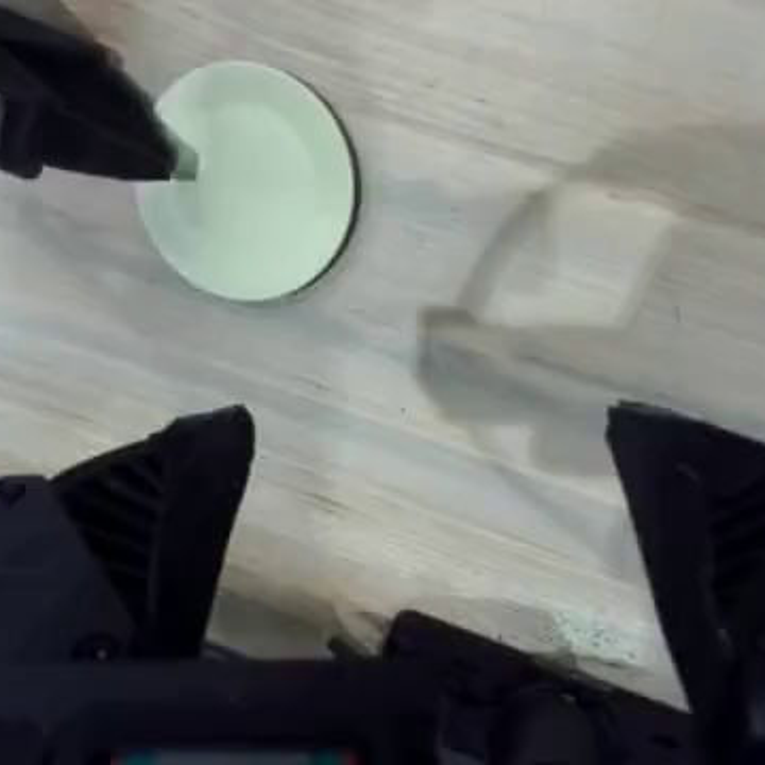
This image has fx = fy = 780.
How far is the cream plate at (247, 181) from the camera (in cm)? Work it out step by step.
Actual size ~ 11.4 cm
Edge pixels: (222, 296), (278, 71)
Apparent size = sqrt((278 - 222)**2 + (296 - 71)**2) = 232 px
Distance = focal length * actual size / apparent size = 780 * 11.4 / 232 = 38.3 cm
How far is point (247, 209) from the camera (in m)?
0.389
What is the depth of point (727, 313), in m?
0.359
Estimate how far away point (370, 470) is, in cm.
41.4
